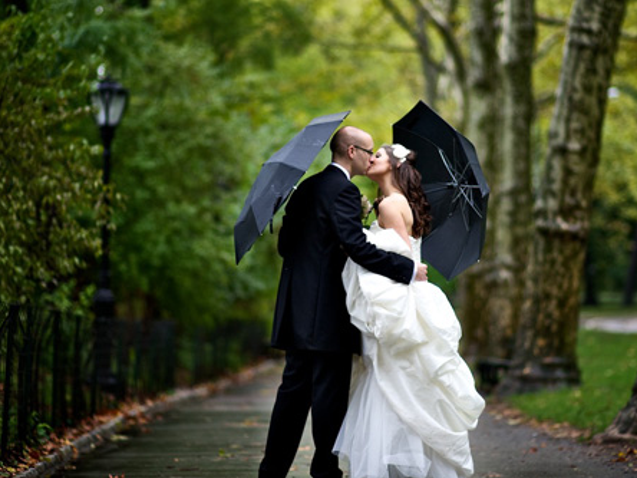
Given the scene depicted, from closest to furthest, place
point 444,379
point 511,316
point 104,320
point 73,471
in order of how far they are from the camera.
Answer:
point 444,379 < point 73,471 < point 104,320 < point 511,316

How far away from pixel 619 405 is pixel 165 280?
12.3 metres

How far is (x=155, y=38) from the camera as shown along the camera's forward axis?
23.5 metres

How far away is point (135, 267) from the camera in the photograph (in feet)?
72.4

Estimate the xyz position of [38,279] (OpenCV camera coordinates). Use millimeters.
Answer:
(-3287, 470, 13676)

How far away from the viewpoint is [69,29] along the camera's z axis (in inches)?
608

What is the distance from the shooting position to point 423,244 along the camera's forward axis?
8711mm

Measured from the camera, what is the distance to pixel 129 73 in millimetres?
23244

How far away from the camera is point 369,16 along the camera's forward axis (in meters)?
37.3

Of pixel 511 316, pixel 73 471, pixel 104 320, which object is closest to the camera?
pixel 73 471

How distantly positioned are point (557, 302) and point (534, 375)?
115 centimetres

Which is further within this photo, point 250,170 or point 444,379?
point 250,170

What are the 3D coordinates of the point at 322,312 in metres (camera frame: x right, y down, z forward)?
(0.03, 0.50, 7.93)

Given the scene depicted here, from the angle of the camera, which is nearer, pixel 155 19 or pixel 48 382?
pixel 48 382

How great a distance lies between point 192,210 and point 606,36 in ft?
33.8

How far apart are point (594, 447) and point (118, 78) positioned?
46.7 feet

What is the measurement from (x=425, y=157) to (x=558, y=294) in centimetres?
809

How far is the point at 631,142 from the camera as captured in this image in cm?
4437

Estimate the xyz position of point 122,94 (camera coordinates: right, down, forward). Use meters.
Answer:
(-2.77, -2.05, 16.41)

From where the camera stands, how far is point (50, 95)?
12636 millimetres

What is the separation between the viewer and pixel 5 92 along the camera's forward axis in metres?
11.9

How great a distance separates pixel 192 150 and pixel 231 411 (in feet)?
27.7

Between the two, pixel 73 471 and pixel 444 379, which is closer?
pixel 444 379
